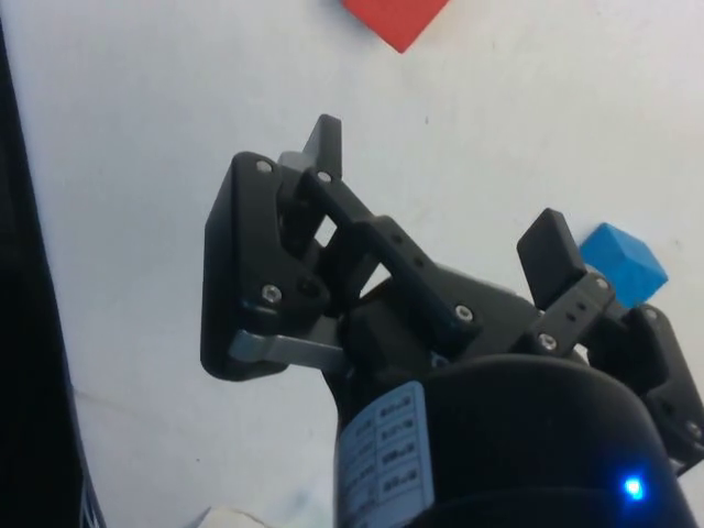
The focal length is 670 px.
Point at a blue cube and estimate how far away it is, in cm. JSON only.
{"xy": [614, 252], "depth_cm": 54.4}
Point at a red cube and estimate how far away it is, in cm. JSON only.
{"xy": [397, 21], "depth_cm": 40.8}
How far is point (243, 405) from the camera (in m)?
0.687
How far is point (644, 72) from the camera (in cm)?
48.8
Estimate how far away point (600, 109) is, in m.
0.505
